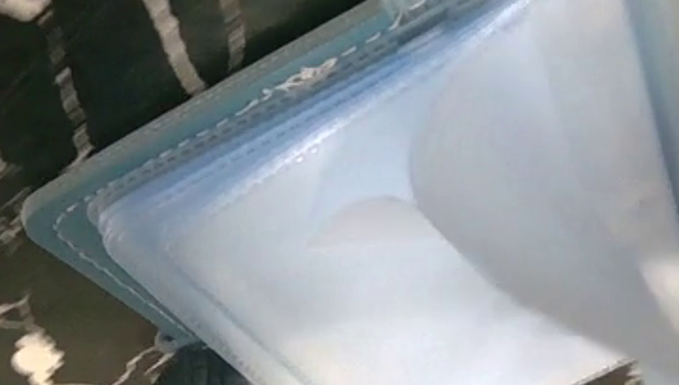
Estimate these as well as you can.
[request] which one closer to camera, the surface at column 131, row 284 or the surface at column 302, row 80?
[reply] Pretty sure it's the surface at column 302, row 80.
[request] From the camera's point of view, is the surface at column 366, row 231 or the surface at column 532, row 318 farther away?
[reply] The surface at column 532, row 318 is the more distant one.
[request] If you measured straight from the surface at column 163, row 319 to the surface at column 131, row 284 with a ruler, what would you get in millimetres?
[reply] My estimate is 12 millimetres.
[request] Give the depth of the surface at column 163, row 319 relative to the camera. Use millimetres.
[reply] 140 millimetres, roughly.
